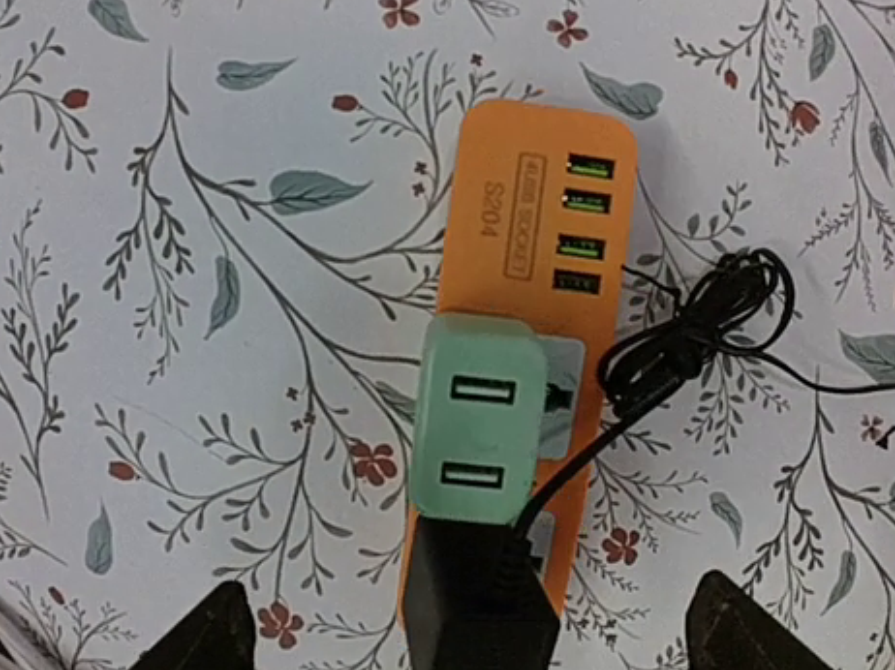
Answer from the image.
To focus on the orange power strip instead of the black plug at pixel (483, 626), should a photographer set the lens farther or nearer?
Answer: Farther
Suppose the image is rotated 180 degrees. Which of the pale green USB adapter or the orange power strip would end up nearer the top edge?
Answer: The pale green USB adapter
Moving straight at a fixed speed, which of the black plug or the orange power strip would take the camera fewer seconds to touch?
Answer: The black plug
